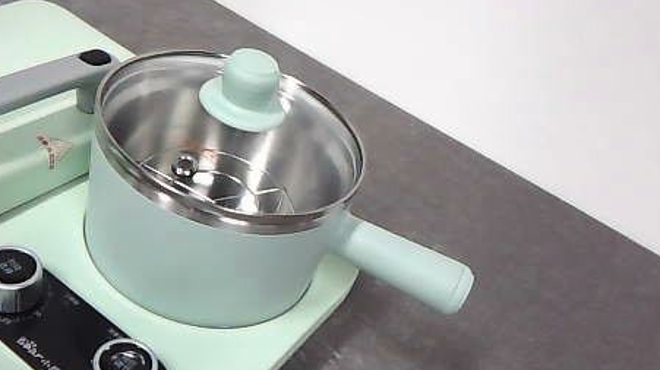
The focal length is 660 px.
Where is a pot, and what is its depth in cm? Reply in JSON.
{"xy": [179, 230], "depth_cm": 33.8}
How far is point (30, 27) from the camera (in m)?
0.51
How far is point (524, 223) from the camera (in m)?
0.66
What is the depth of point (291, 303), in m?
0.41
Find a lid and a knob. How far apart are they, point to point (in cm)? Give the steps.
Lid: at (169, 104), depth ≈ 42.2 cm
Knob: at (9, 274), depth ≈ 35.1 cm
Gap in the image plane ≈ 13.2 cm
Depth gap = 42.2 - 35.1 = 7.1 cm
Total distance = √(gap in the image plane² + depth gap²) = √(13.2² + 7.1²) = 15.0 cm
